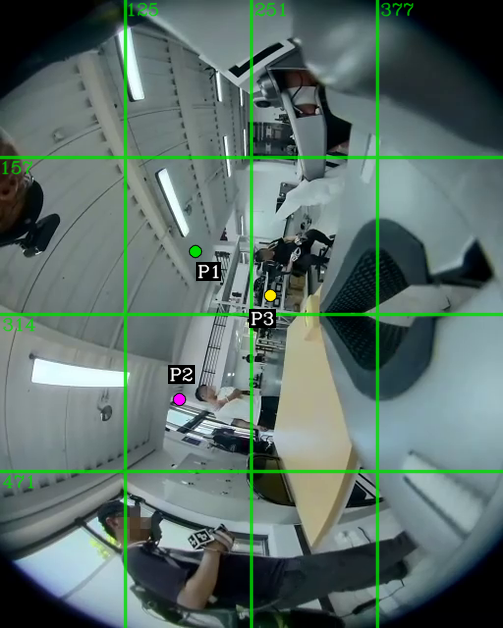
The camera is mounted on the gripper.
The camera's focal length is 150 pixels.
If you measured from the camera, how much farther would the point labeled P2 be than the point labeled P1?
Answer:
1.8 m
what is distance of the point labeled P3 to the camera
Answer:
3.0 m
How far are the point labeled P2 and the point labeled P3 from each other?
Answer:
5.6 m
